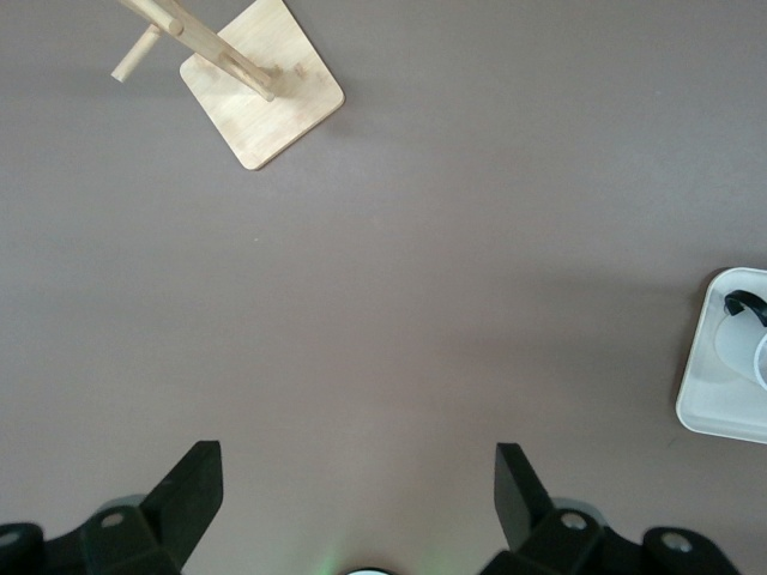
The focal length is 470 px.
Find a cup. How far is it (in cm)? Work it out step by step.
Pixel: (741, 332)
Edges: (740, 290), (740, 375)
Apparent span = 375 - 290 = 85 px
True span ≈ 10.2 cm
Depth = focal length × true span / apparent span = 470 × 10.2 / 85 = 56.4 cm
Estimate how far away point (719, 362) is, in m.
0.590
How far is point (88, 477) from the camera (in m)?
0.728
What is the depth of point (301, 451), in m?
0.681
